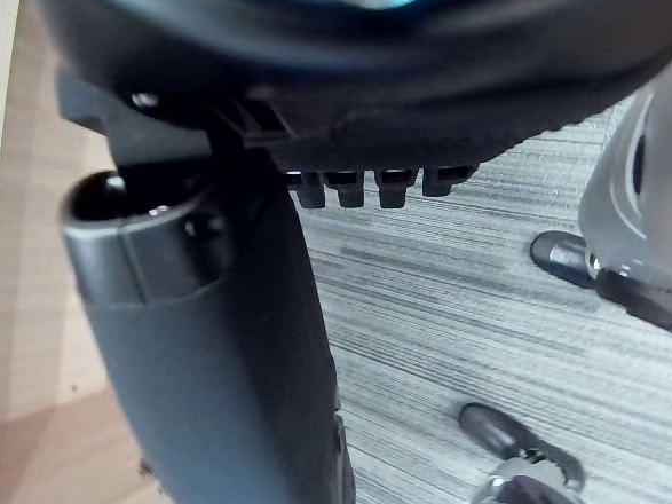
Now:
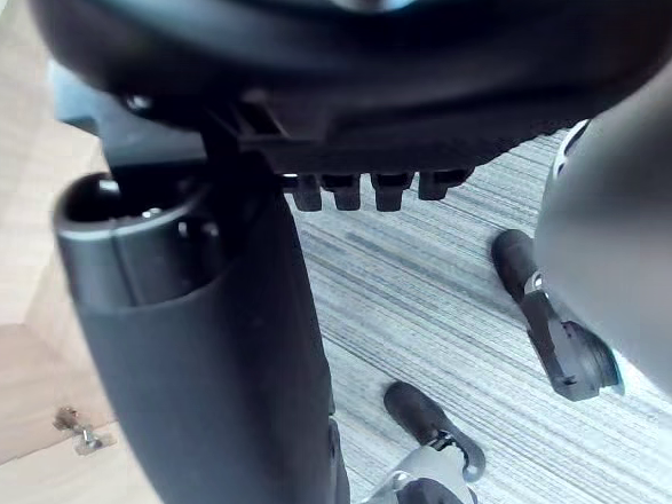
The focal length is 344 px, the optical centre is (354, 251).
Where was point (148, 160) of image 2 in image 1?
on the gripper
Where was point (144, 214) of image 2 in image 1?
on the gripper
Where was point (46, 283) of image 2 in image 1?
hidden
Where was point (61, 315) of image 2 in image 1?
hidden
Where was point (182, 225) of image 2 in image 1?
on the gripper
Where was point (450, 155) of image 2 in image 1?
on the gripper
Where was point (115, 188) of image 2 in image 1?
on the gripper
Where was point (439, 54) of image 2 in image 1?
on the gripper
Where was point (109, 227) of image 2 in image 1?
on the gripper
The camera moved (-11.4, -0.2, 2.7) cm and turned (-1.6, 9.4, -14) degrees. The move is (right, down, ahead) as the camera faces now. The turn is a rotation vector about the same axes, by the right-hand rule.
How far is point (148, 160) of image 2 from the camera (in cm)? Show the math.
Same point in image 1: it moves with the camera, so can't triangulate
Depth by eye ~ 4.8 cm
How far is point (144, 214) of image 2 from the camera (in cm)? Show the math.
Same point in image 1: it moves with the camera, so can't triangulate
Depth by eye ~ 4.6 cm
